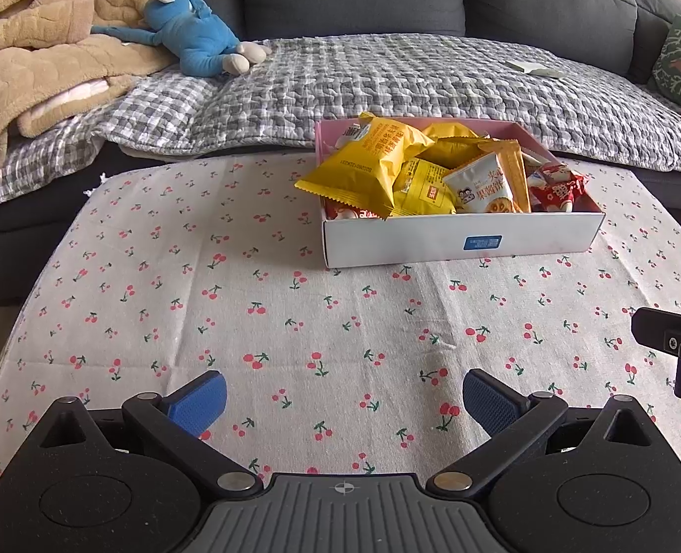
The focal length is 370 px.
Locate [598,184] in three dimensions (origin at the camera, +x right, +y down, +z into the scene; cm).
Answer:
(34.0, -12.3, 39.1)

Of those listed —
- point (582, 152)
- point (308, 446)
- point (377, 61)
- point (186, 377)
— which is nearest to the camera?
point (308, 446)

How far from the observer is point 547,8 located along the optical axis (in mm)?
682

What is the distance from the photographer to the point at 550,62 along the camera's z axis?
64.2cm

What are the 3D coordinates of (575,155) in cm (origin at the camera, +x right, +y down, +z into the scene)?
(34.8, -18.2, 44.9)

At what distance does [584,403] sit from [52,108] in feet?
2.66

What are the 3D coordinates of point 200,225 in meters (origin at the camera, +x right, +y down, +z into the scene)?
(-0.139, -0.050, 0.346)

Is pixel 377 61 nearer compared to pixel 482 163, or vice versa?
pixel 482 163

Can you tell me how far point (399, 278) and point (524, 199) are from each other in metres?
0.14

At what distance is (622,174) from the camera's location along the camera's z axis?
42.2 cm

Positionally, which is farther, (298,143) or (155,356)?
(298,143)

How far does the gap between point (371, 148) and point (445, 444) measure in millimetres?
209

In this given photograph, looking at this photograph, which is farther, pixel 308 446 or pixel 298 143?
pixel 298 143

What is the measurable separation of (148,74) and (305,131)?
18.98 inches

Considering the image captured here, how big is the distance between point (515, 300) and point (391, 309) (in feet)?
0.32

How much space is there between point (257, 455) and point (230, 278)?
0.15 metres

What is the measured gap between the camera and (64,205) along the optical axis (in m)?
0.48

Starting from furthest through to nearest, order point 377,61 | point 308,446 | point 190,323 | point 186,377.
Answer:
point 377,61
point 190,323
point 186,377
point 308,446

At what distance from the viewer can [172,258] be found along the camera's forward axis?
1.038ft

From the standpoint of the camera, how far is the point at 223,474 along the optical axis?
6.1cm

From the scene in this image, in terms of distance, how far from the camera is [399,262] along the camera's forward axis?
29.4 cm

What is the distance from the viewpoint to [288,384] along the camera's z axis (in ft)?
0.76

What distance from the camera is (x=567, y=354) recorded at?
0.23 meters
